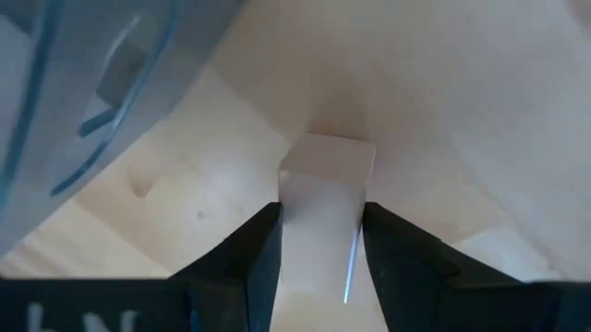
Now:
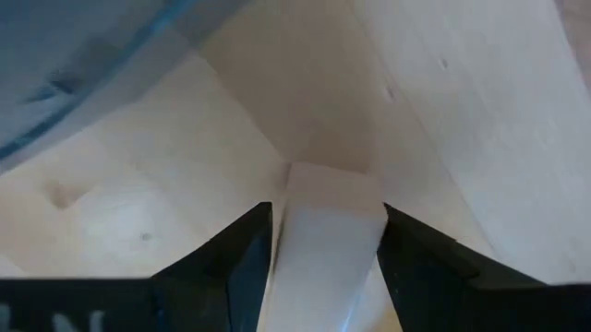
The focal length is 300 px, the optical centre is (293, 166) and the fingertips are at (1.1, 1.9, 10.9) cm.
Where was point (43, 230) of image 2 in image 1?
[132, 213]
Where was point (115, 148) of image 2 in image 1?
[167, 148]
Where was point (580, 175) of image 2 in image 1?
out of view
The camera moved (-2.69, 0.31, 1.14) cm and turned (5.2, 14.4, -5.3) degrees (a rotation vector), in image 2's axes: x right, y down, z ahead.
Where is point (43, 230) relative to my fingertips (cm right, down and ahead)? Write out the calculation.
In image 1: (132, 213)
Lens distortion: small
With the camera's turn undone = (132, 213) rotated by (-5.2, -14.4, 5.3) degrees = (6, 231)
Shift in x = 6 − 43 = -37 px
Pixels from centre = 6 − 293 = -287 px
Depth = (focal length × move right − pixels from centre × move ahead) / shift = (300 × (-2.69) − (-287) × 1.14) / (-37) = (-807 − (-327.18)) / (-37) = -479.82 / (-37) = 13.0 cm
Right of the camera ≈ -11.0 cm
Down from the camera ≈ 2.8 cm
From the fingertips = (right, down, depth) − fingertips = (-11.0, 2.8, 13.0) − (1.1, 1.9, 10.9) = (-12.1, 0.9, 2.1) cm
Between the fingers? no
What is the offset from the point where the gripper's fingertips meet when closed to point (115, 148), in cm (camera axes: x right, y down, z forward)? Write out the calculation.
In image 1: (167, 148)
Lens distortion: small
With the camera's turn undone = (167, 148) rotated by (-5.2, -14.4, 5.3) degrees = (68, 158)
Shift in x = 68 − 115 = -47 px
Pixels from centre = 68 − 293 = -225 px
Depth = (focal length × move right − pixels from centre × move ahead) / shift = (300 × (-2.69) − (-225) × 1.14) / (-47) = (-807 − (-256.5)) / (-47) = -550.5 / (-47) = 11.7 cm
Right of the camera = (x − centre x) × depth / focal length = (115 − 293) × 11.7 / 300 = -6.9 cm
Down from the camera = (y − centre y) × depth / focal length = (148 − 166) × 11.7 / 300 = -0.7 cm
From the fingertips = (right, down, depth) − fingertips = (-6.9, -0.7, 11.7) − (1.1, 1.9, 10.9) = (-8.0, -2.6, 0.8) cm
Between the fingers? no
